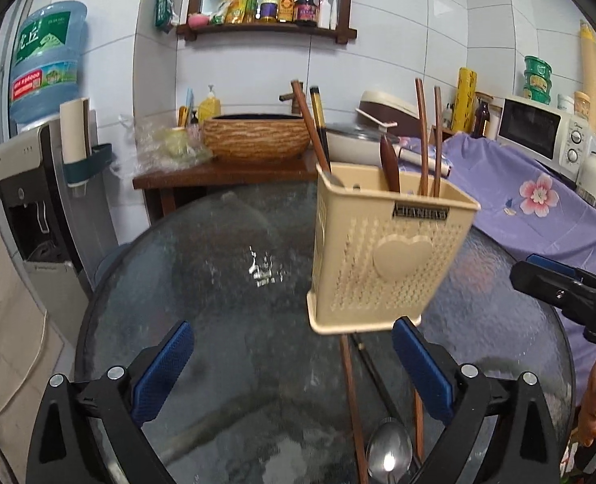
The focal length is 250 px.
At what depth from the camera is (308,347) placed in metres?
0.231

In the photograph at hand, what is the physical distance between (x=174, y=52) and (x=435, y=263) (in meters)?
1.196

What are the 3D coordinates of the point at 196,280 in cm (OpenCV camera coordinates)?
(-13.0, 5.0, 29.8)

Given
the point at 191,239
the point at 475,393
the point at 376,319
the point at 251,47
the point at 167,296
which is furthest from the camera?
the point at 251,47

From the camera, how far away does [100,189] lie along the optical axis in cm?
63.9

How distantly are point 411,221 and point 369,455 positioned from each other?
186 mm

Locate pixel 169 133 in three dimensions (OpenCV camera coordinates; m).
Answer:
(-0.422, -0.364, 0.687)

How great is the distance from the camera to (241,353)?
8.61 inches

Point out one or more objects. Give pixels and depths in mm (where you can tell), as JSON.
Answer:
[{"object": "wooden counter", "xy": [221, 174], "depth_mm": 668}, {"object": "cream plastic utensil basket", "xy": [379, 255], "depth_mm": 191}, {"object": "water dispenser", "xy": [39, 167]}, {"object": "purple flowered cloth", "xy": [537, 203]}, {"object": "woven basin", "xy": [255, 137], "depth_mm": 658}, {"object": "round glass table", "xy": [221, 301]}]

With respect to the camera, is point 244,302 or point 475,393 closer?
point 475,393

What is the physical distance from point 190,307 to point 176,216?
24.6cm

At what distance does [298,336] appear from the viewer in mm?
242

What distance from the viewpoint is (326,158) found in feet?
0.669

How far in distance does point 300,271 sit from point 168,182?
21.75 inches

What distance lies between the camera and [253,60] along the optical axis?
85.5cm

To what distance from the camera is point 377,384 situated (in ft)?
0.635

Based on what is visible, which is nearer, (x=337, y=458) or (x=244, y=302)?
(x=337, y=458)

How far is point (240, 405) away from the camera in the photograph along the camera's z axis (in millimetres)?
172
